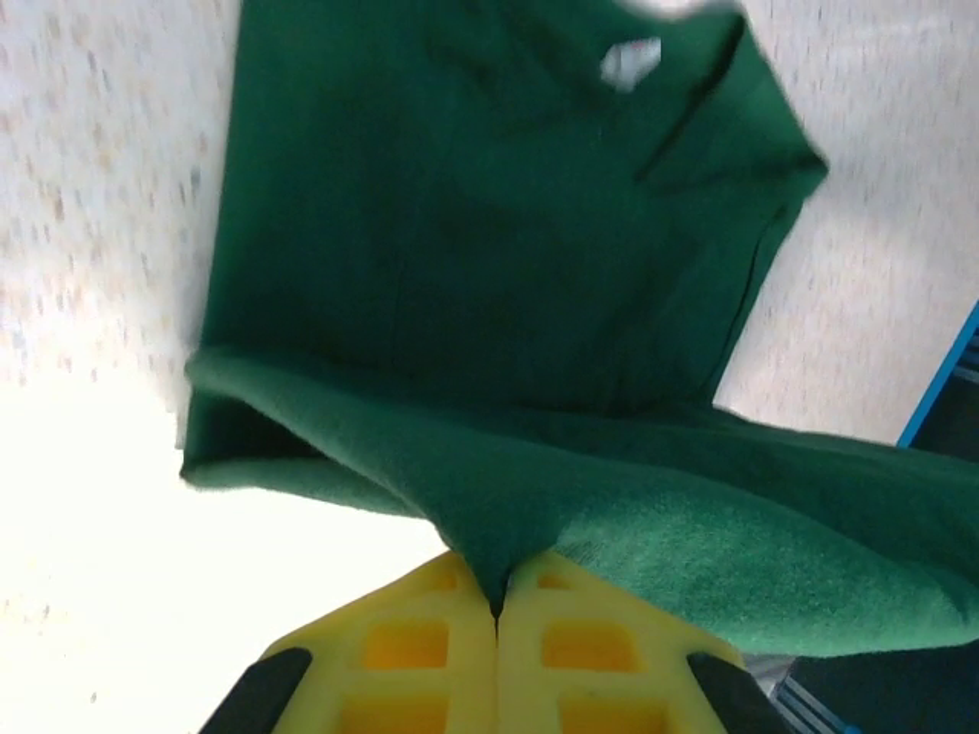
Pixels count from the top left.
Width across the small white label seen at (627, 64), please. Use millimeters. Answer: For the small white label seen at (627, 64), the width is 28mm.
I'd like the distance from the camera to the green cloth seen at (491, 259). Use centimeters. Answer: The depth of the green cloth seen at (491, 259) is 27.2cm.
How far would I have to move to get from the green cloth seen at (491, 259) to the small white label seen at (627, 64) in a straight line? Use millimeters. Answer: The estimated distance from the small white label seen at (627, 64) to the green cloth seen at (491, 259) is 106mm.
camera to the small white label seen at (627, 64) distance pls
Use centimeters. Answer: The small white label seen at (627, 64) appears at a camera distance of 26.6cm.
